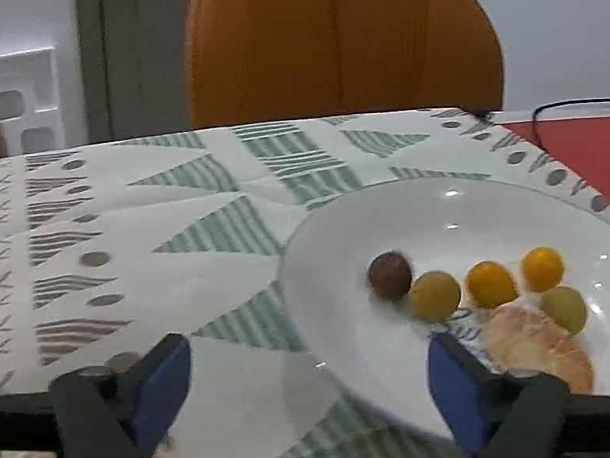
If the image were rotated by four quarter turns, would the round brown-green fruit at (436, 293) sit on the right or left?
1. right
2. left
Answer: 1. right
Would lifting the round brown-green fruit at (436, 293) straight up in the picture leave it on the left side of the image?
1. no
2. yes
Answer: 1. no
